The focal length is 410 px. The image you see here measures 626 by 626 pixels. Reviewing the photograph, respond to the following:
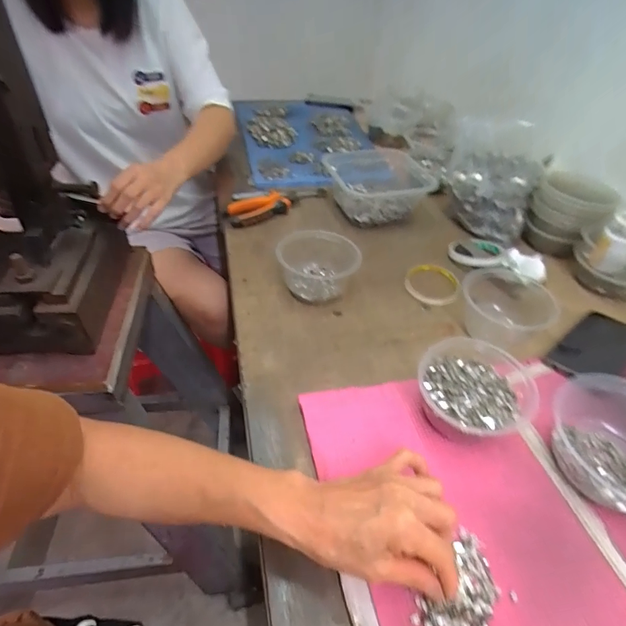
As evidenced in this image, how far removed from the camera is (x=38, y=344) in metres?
0.505

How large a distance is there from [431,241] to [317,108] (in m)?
0.621

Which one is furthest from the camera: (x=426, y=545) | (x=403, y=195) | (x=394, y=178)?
(x=394, y=178)

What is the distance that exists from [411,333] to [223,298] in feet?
1.368

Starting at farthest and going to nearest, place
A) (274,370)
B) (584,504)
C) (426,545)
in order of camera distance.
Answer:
(274,370), (584,504), (426,545)

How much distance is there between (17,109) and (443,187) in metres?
0.693

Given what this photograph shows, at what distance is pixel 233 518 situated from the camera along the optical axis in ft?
1.026

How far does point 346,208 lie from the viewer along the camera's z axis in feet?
2.398

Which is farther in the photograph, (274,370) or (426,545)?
(274,370)

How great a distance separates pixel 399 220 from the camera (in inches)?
28.55

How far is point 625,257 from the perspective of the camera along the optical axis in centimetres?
57.9

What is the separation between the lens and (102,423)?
358mm

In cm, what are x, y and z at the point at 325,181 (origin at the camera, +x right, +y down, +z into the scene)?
(2.5, -27.4, 84.6)

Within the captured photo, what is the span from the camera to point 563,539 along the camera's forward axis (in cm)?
35.3

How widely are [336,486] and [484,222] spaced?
1.787 ft

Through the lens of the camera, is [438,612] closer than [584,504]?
Yes

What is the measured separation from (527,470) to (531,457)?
0.013 m

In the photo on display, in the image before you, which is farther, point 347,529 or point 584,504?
point 584,504

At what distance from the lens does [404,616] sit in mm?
306

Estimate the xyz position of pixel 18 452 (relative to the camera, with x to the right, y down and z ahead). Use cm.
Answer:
(-19.8, 9.3, 27.3)

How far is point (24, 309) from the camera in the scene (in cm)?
48.1

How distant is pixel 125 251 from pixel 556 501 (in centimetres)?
66.1

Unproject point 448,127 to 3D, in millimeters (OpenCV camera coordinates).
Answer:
(309, -424, 932)
